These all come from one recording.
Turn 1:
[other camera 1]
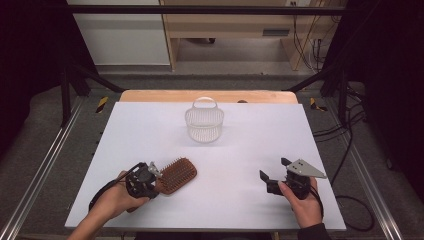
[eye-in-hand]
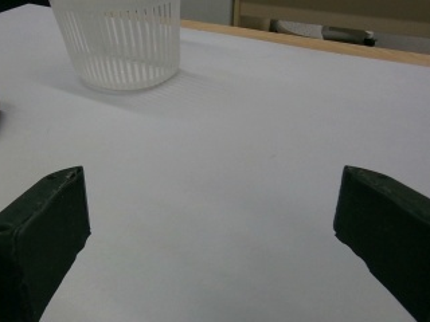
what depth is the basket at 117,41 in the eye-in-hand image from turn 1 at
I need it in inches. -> 10.5
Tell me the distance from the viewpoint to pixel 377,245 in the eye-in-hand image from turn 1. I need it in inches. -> 3.4
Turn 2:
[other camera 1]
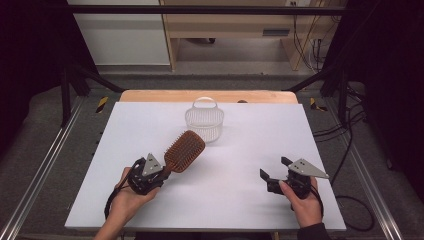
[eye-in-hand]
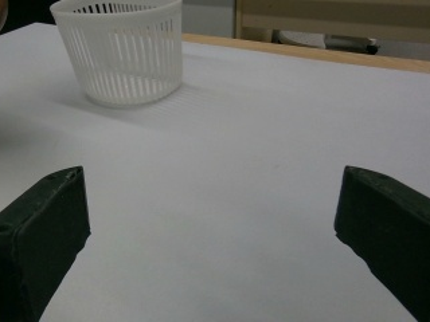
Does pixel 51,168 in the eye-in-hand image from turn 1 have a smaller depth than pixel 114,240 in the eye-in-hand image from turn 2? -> No.
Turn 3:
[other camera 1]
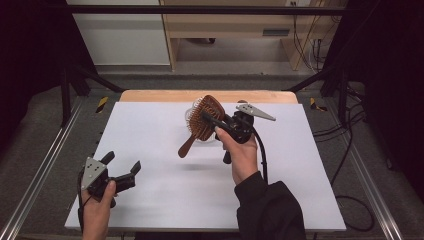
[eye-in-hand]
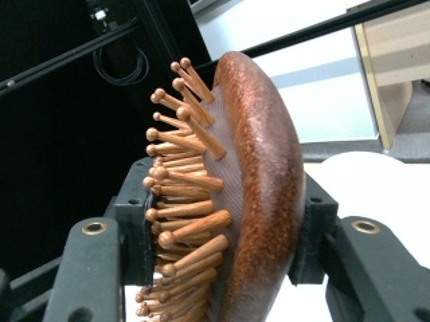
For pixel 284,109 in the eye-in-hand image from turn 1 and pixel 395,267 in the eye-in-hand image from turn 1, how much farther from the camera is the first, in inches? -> 8.0
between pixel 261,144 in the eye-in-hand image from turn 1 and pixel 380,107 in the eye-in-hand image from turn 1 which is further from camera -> pixel 380,107 in the eye-in-hand image from turn 1
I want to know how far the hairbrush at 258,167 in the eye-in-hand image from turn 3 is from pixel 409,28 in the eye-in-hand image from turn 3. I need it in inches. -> 53.4
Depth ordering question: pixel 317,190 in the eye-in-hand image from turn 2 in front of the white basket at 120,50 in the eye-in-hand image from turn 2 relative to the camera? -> Yes.
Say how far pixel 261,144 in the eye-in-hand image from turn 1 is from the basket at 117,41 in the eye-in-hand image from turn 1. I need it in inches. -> 6.5
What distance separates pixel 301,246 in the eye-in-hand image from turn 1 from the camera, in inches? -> 6.9
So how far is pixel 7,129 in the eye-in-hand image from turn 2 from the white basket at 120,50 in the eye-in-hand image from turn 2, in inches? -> 5.7
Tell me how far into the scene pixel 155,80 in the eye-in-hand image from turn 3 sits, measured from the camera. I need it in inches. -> 58.2
